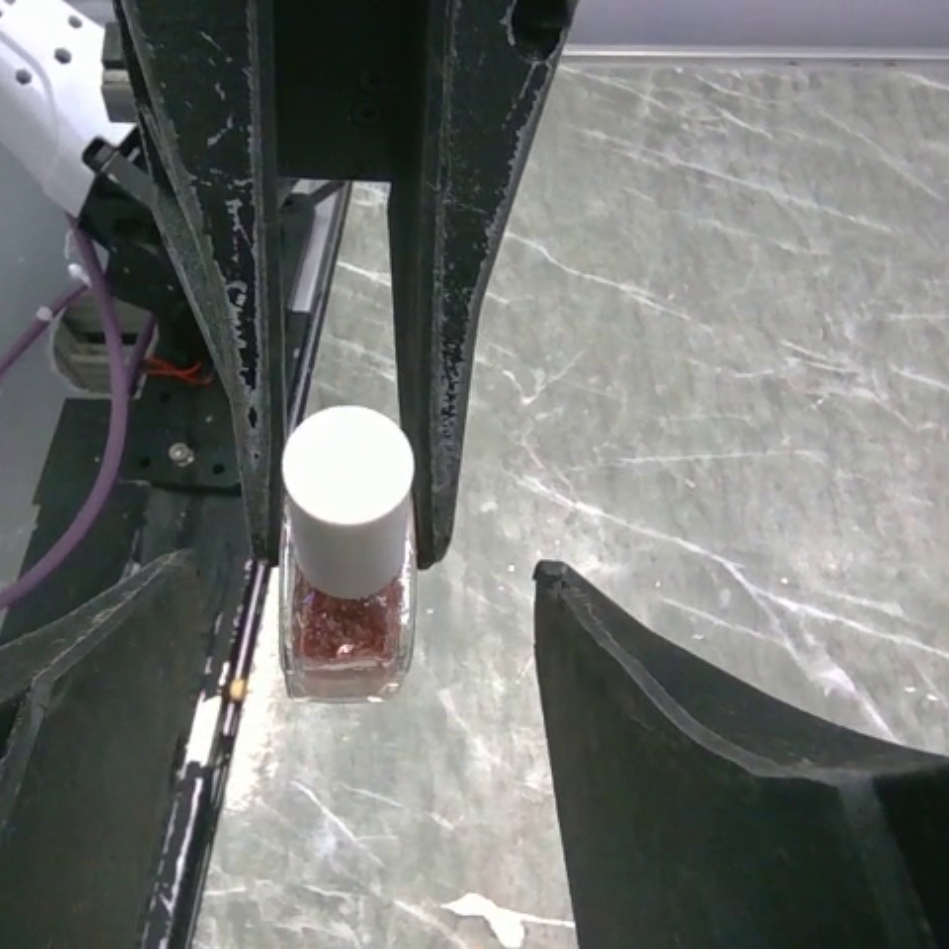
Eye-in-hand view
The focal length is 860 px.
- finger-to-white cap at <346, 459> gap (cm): 5.1
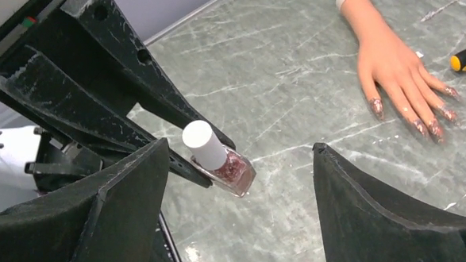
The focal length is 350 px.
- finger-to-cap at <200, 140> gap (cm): 3.1
